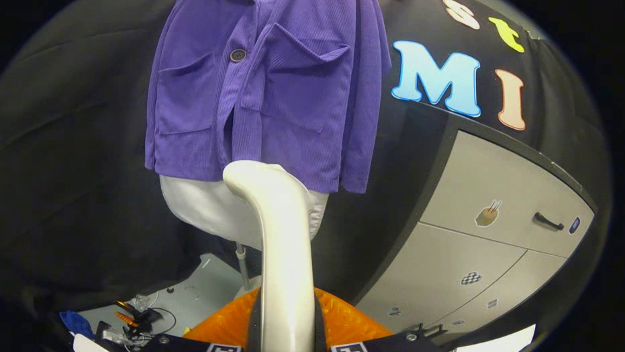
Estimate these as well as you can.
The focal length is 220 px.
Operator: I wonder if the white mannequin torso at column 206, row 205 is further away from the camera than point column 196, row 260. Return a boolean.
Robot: False
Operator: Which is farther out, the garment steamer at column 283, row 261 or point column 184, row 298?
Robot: Point column 184, row 298.
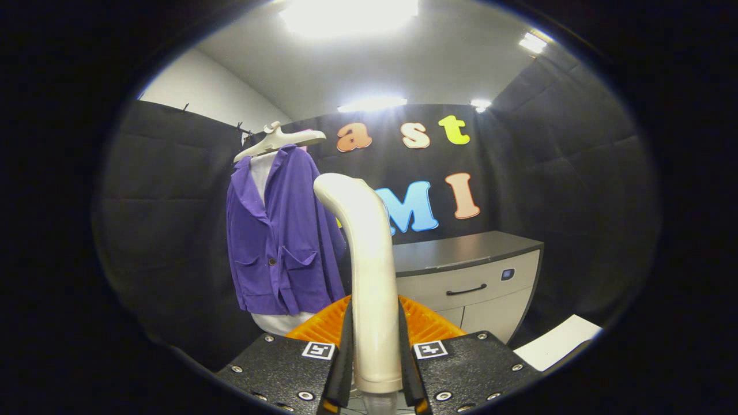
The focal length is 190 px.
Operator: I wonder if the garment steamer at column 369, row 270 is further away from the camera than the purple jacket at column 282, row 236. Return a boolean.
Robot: False
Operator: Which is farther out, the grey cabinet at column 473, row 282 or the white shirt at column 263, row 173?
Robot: The white shirt.
